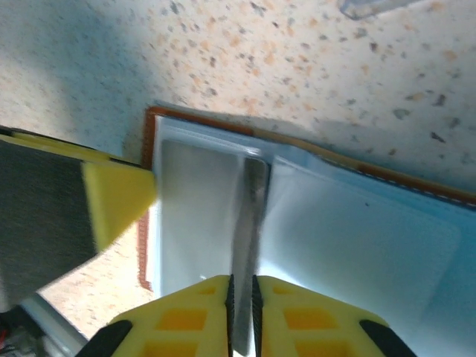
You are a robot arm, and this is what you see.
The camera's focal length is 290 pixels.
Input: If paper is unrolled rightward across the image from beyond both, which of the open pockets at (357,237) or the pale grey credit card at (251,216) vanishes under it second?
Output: The open pockets
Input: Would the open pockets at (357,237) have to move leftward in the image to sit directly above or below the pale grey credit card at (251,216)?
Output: Yes
